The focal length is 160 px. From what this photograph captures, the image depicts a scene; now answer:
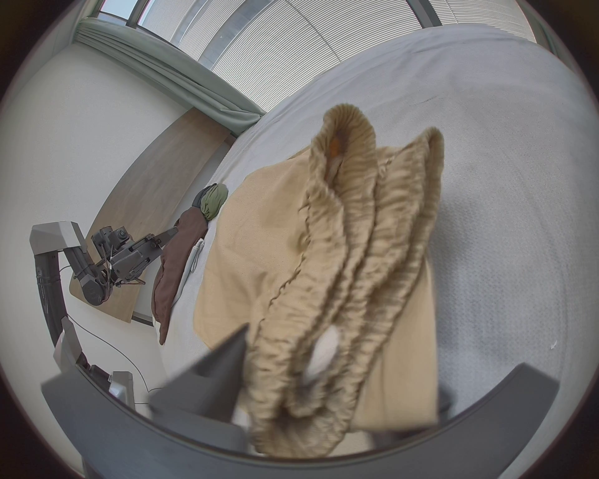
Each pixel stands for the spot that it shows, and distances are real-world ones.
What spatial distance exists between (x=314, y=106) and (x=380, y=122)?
0.274 m

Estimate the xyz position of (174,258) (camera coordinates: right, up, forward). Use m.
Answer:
(-0.350, -0.053, 0.388)

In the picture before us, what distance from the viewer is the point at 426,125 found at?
102 millimetres

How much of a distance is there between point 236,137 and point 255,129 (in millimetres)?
501

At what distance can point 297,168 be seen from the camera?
5.76 inches

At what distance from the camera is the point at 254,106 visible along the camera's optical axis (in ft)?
3.140

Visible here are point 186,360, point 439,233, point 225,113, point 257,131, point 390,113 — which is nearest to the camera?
point 439,233

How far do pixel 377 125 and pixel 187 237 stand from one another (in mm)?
499

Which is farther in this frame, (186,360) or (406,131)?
(186,360)

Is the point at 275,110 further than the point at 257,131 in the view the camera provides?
Yes

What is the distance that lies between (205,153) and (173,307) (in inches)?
42.60

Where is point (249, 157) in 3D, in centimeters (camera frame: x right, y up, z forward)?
(-15.6, 26.3, 46.6)

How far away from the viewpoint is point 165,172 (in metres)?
0.775

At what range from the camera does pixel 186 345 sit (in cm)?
21.0

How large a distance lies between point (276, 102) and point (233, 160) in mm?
755

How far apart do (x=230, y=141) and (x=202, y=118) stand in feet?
0.975

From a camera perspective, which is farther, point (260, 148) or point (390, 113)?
point (260, 148)

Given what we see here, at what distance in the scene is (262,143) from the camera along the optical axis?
442 mm

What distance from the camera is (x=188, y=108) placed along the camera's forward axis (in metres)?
0.896

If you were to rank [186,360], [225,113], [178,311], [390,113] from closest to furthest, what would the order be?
[390,113], [186,360], [178,311], [225,113]

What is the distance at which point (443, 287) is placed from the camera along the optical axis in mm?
62

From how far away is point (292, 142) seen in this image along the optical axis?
281 mm

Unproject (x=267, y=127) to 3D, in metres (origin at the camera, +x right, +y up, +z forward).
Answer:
(-0.124, 0.445, 0.556)
